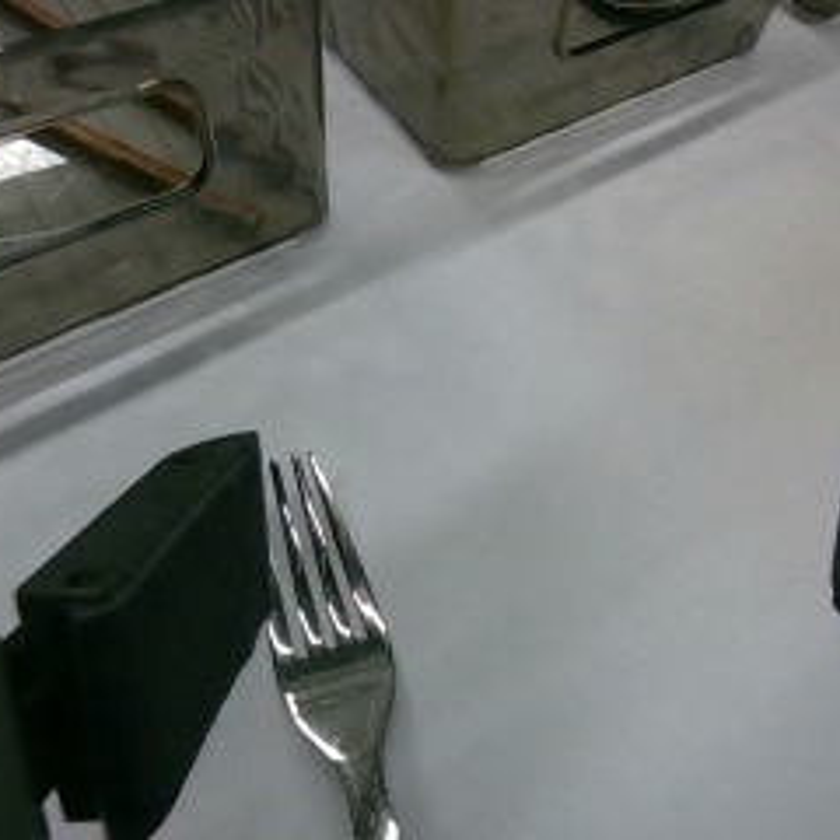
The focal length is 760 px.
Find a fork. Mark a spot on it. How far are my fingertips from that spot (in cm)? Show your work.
Where the fingertips would meet: at (557, 471), depth ≈ 11.4 cm
Fork: at (327, 659), depth ≈ 15.8 cm
Ahead = object depth − fingertip depth = 15.8 − 11.4 = 4.4 cm
Right of the fingertips ≈ -4.4 cm
Down from the fingertips ≈ 4.2 cm
Total distance = √(ahead² + right² + down²) = √(4.4² + (-4.4)² + 4.2²) = 7.5 cm
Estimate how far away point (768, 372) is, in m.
0.216
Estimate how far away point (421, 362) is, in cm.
20.2
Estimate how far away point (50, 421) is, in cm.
17.9
